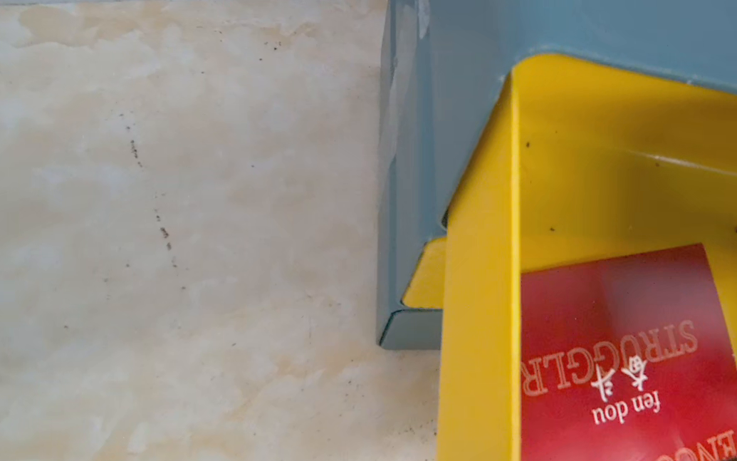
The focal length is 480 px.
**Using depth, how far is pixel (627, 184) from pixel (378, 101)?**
Roughly 0.225 meters.

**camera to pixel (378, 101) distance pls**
Roughly 0.353 meters.

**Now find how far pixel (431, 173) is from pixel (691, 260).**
Roughly 0.098 meters.

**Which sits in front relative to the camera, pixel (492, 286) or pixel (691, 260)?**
Pixel (492, 286).

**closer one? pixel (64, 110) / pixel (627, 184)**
Pixel (627, 184).

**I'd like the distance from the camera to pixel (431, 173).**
Roughly 0.139 meters.

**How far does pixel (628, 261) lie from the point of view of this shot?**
Roughly 0.145 meters.

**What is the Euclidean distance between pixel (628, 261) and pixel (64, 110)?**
Roughly 0.318 meters.

